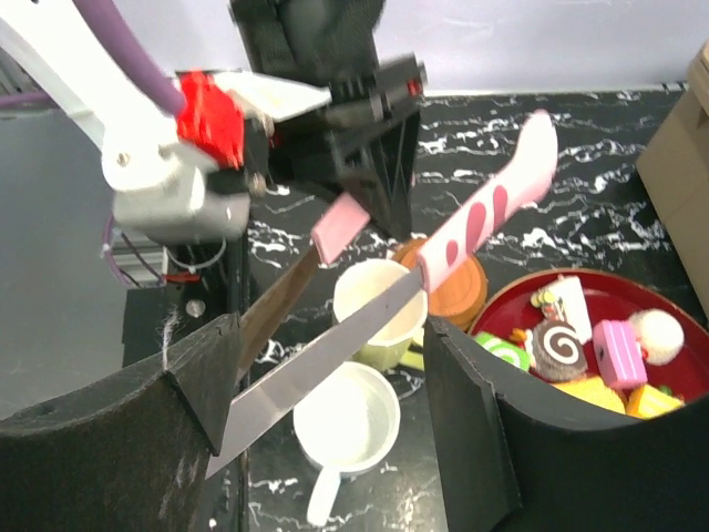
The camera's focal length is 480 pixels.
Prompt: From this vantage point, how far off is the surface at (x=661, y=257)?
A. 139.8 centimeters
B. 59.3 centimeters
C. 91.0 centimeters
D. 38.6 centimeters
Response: B.

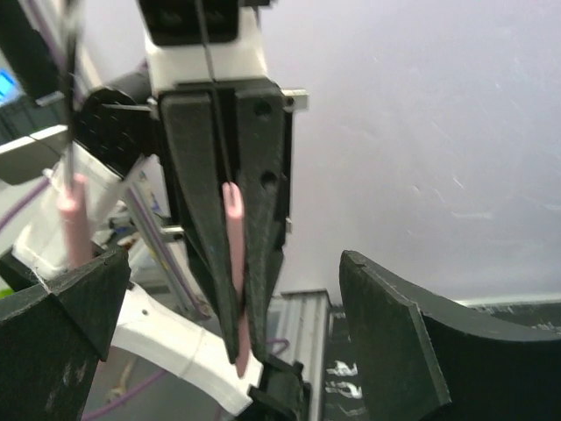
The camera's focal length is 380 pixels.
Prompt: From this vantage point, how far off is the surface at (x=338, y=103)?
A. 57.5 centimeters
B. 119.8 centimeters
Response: A.

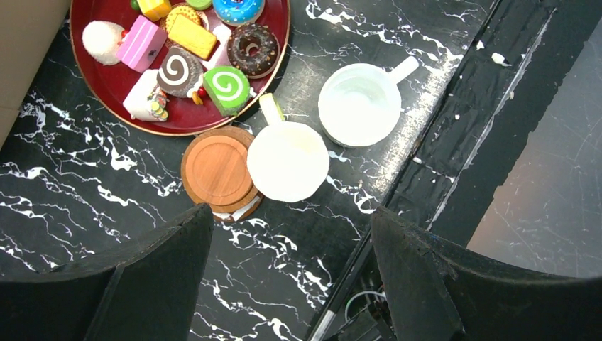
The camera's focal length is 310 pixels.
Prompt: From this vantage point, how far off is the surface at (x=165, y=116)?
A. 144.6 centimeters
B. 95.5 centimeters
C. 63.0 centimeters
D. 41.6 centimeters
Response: D.

